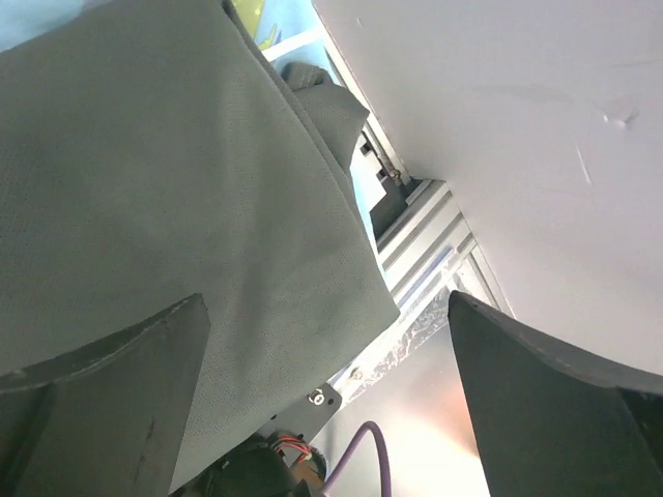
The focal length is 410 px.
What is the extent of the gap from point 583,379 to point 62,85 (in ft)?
0.605

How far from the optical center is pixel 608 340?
390mm

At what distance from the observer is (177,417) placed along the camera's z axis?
0.388 ft

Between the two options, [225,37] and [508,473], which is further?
[225,37]

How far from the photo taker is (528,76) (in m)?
0.230

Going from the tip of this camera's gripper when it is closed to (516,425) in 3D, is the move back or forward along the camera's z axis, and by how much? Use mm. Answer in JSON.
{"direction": "back", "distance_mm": 55}

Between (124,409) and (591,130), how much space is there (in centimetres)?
26.3

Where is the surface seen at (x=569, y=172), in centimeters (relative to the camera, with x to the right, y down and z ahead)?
(15.8, -5.2, 26.3)

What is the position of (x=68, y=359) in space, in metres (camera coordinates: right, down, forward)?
(-0.056, 0.023, 0.086)

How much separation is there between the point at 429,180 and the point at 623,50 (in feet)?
0.677

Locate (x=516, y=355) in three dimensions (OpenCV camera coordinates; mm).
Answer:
(44, 25, 94)

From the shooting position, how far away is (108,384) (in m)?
0.082

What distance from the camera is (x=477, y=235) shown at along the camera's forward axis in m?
0.408

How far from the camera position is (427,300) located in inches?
16.77

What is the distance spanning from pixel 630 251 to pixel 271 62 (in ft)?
0.900

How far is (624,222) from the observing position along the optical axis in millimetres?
265

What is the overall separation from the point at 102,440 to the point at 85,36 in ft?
0.469

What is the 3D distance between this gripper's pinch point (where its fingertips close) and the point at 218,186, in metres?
0.071

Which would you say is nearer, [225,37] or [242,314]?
[225,37]

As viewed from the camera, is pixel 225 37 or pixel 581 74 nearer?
pixel 225 37

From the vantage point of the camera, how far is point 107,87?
0.154 metres

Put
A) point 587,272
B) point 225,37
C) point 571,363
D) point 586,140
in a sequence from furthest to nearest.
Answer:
point 587,272 > point 586,140 > point 225,37 > point 571,363

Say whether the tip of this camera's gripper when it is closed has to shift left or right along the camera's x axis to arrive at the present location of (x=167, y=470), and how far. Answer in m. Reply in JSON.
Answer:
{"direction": "left", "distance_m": 0.044}

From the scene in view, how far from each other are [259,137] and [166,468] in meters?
0.128

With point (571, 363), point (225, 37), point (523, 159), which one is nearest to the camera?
point (571, 363)

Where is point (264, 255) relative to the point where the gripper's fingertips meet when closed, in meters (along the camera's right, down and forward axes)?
(-0.029, -0.016, 0.039)

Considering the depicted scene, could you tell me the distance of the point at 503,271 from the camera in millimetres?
422
